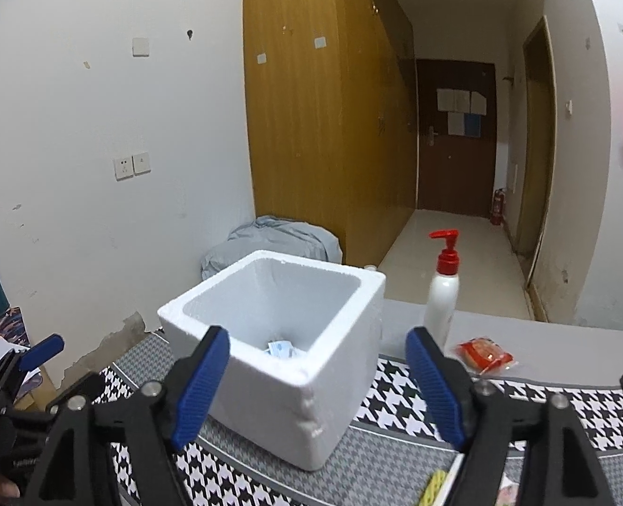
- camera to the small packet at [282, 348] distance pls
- Maybe 348 millimetres.
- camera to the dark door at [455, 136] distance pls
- Maybe 3111 millimetres.
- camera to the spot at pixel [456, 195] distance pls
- Maybe 3391 millimetres.
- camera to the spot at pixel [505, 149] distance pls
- Maybe 2827 millimetres.
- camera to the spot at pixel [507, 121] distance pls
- Maybe 2674 millimetres.
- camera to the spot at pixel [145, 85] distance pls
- Maybe 922 millimetres.
